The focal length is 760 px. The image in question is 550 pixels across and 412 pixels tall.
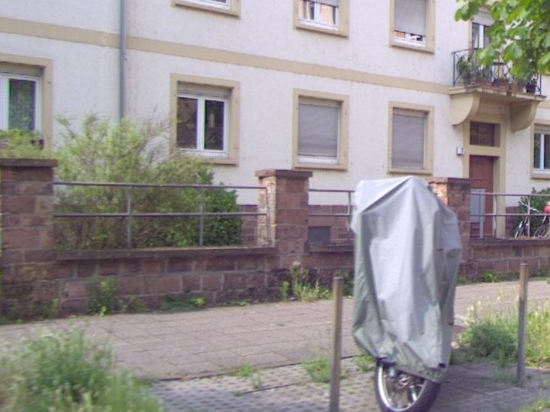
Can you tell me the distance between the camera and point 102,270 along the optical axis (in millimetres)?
8576

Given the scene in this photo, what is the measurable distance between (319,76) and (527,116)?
647 centimetres

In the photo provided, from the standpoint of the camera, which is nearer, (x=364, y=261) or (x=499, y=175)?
(x=364, y=261)

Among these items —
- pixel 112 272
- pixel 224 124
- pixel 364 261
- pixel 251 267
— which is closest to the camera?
pixel 364 261

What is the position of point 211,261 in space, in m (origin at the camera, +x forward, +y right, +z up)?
(9.21, -0.71, -0.62)

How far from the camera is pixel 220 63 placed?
15.8 m

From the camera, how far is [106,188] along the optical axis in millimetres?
9179

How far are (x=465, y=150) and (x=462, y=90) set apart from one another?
159 centimetres

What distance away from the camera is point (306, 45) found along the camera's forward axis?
16841 millimetres

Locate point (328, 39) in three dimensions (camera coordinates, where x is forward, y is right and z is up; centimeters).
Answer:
(1716, 124, 364)

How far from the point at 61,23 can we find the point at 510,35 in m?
9.67

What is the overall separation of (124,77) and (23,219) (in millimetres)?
6950

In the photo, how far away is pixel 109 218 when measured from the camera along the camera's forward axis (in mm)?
9355

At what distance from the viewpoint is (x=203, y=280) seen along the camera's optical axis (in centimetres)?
908

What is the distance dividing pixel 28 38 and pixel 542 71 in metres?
9.49

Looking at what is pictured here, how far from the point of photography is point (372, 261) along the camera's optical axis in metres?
5.02

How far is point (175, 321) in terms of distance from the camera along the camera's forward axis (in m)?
8.12

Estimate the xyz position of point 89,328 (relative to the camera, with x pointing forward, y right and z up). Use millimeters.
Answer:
(7649, -1718, -1125)

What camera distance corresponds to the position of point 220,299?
917cm

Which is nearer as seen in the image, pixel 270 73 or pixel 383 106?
pixel 270 73

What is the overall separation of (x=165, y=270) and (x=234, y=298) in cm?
89

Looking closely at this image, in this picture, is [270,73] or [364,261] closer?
[364,261]

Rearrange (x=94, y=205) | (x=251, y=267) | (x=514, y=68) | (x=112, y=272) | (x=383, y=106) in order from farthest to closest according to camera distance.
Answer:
1. (x=383, y=106)
2. (x=94, y=205)
3. (x=251, y=267)
4. (x=112, y=272)
5. (x=514, y=68)
